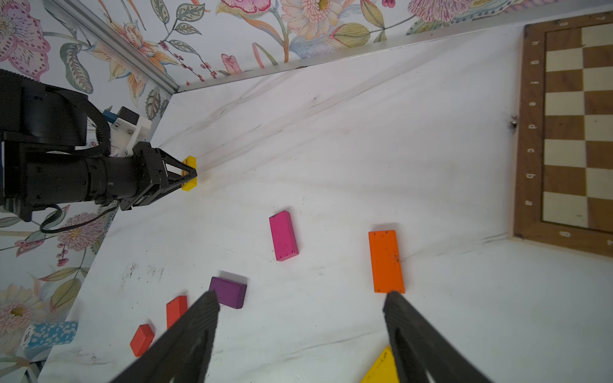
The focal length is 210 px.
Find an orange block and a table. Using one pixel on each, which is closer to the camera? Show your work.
Orange block: at (386, 261), depth ≈ 23.2 cm
Table: at (243, 185), depth ≈ 38.8 cm
Depths: 23.2 < 38.8
Answer: orange block
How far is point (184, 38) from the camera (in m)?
0.512
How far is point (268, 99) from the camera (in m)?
0.441
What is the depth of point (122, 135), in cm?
32.6
